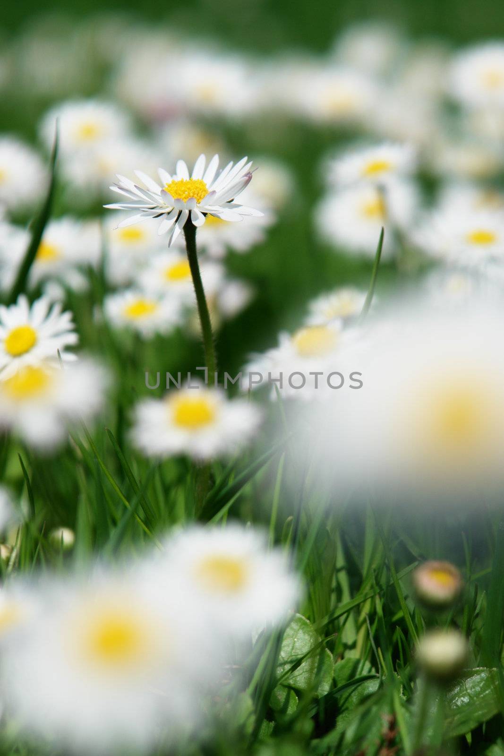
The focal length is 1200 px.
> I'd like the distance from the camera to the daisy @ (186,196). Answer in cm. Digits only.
19.4
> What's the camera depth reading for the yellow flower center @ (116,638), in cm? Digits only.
13.7
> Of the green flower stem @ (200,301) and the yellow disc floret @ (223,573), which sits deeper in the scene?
green flower stem
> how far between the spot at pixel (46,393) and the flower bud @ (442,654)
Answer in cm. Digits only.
8.8
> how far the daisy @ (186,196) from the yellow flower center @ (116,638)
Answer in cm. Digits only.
8.3
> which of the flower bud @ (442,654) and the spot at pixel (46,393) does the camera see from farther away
spot at pixel (46,393)
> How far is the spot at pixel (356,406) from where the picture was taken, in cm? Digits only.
19.3
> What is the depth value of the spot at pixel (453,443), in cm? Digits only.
17.5
